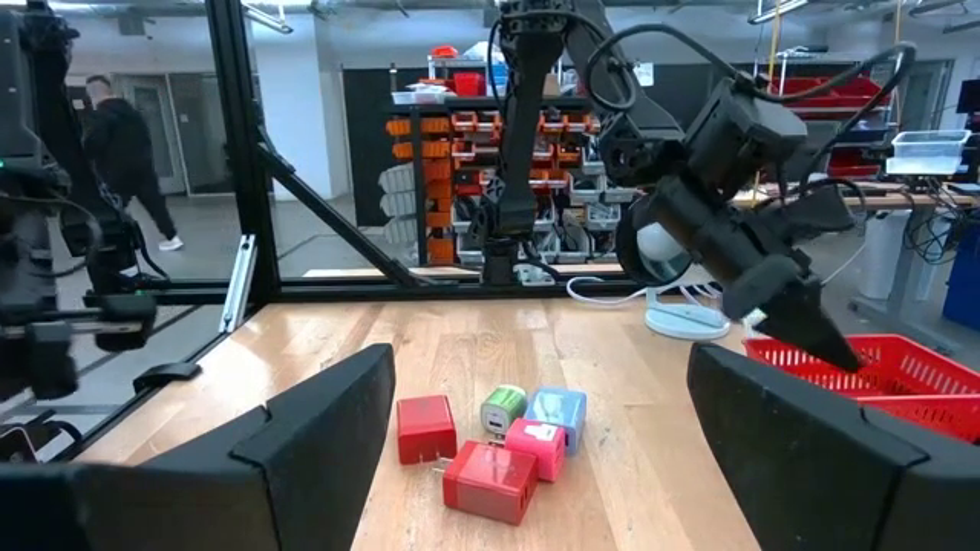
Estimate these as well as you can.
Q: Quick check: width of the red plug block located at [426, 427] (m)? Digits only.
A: 0.042
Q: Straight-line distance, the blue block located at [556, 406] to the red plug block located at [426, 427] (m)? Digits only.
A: 0.107
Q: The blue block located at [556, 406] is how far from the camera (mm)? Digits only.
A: 407
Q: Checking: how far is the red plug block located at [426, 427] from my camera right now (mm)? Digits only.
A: 381
